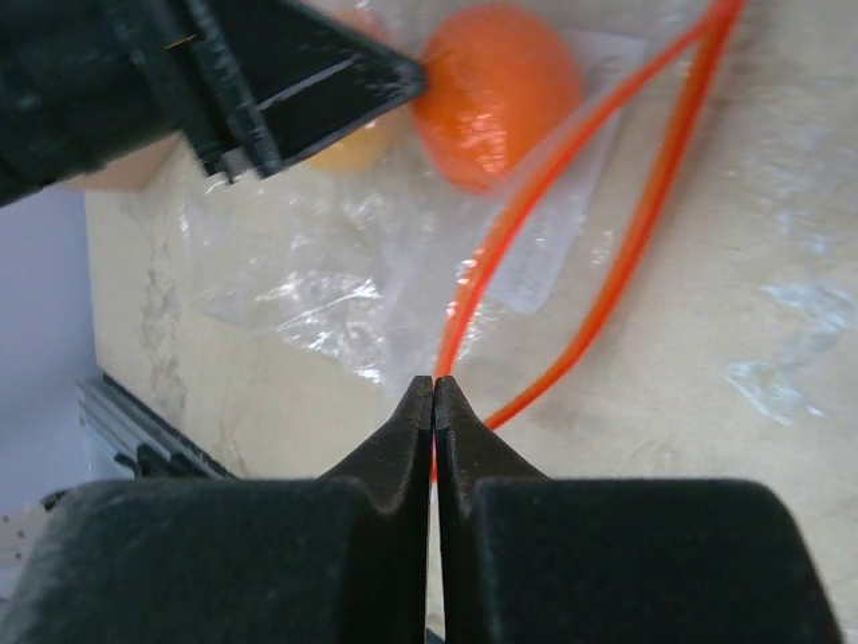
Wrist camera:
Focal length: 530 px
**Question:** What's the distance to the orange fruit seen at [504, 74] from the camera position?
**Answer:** About 8.5 in.

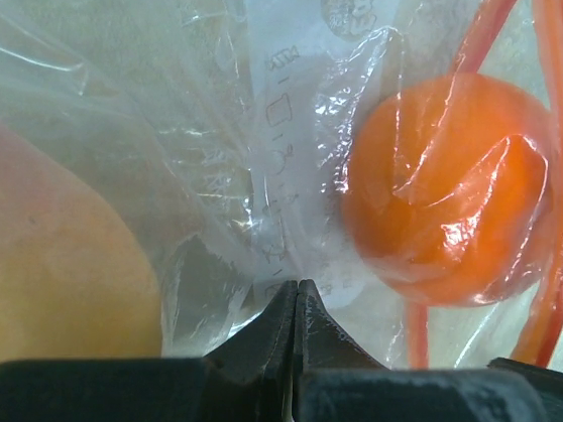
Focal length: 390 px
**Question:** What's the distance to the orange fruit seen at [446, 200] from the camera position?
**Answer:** About 4.6 in.

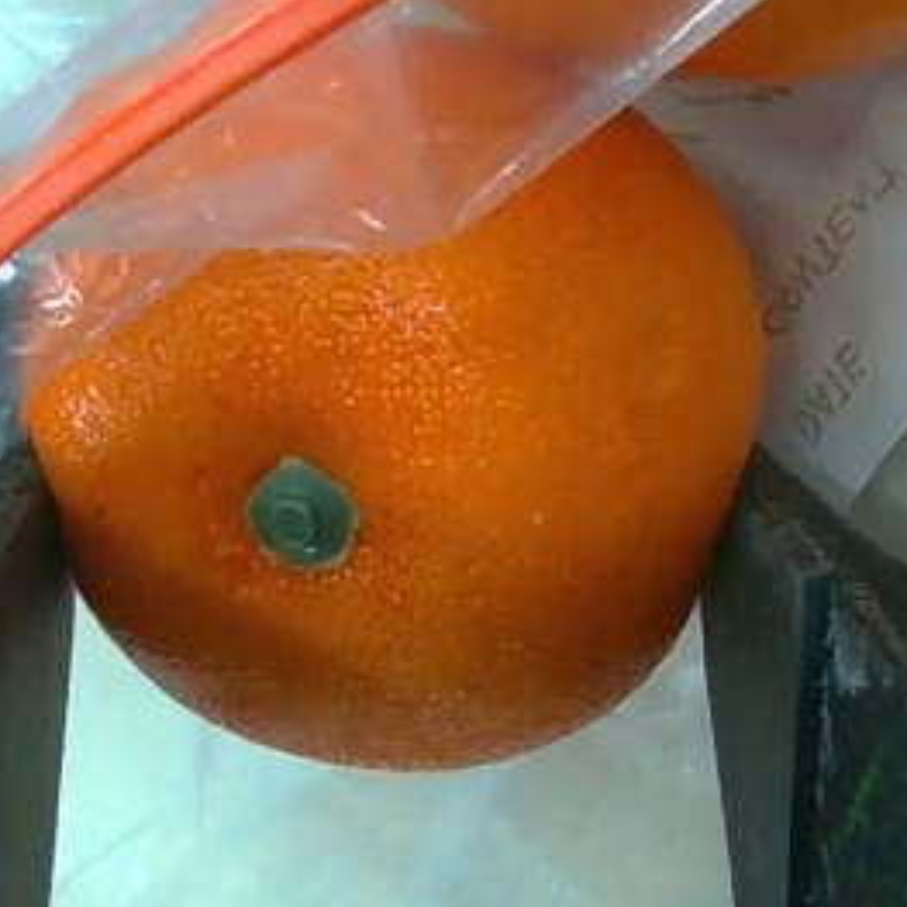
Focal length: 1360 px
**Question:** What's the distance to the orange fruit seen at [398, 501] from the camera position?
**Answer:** About 4.5 in.

